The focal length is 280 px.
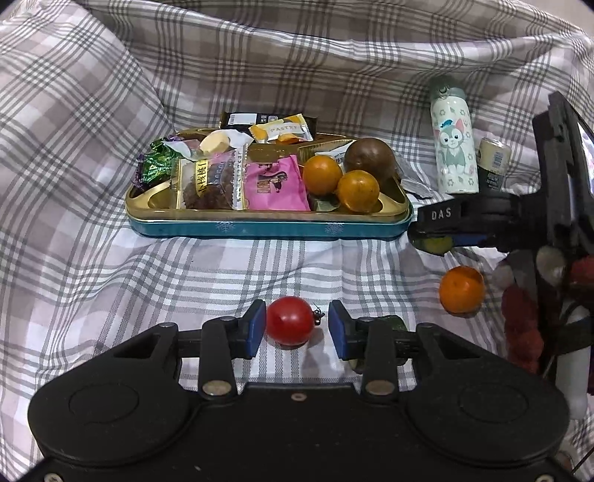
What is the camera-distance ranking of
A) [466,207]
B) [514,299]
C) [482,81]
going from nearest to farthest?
[514,299], [466,207], [482,81]

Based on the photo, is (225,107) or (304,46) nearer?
(304,46)

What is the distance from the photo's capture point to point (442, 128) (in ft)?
1.13

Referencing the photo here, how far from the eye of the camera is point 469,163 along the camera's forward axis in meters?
0.33

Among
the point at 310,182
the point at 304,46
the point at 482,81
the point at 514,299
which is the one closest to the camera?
the point at 514,299

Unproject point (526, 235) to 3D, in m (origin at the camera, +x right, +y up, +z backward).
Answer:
(0.140, 0.004, -0.129)

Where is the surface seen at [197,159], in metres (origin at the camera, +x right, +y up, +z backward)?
(-0.106, 0.085, -0.263)

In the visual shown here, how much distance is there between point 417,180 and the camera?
351 mm

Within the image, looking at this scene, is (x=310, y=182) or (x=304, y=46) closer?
(x=310, y=182)

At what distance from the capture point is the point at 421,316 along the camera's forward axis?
0.20m

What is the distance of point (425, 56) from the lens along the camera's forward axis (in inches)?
11.45

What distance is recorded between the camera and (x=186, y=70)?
33.0 centimetres

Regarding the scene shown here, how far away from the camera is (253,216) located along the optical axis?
244mm

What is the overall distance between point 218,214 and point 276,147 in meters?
0.12

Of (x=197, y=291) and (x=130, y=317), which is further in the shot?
(x=197, y=291)

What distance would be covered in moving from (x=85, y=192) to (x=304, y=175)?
0.24 meters

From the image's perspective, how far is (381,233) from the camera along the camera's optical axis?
26.2 centimetres

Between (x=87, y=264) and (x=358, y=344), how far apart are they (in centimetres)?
26.1

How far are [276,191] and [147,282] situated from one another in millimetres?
143

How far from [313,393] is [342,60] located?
0.37m

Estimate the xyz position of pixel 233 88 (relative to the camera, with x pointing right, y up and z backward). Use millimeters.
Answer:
(-99, 229, -361)

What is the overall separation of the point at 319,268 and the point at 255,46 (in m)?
0.29

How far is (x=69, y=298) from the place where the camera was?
0.19 m
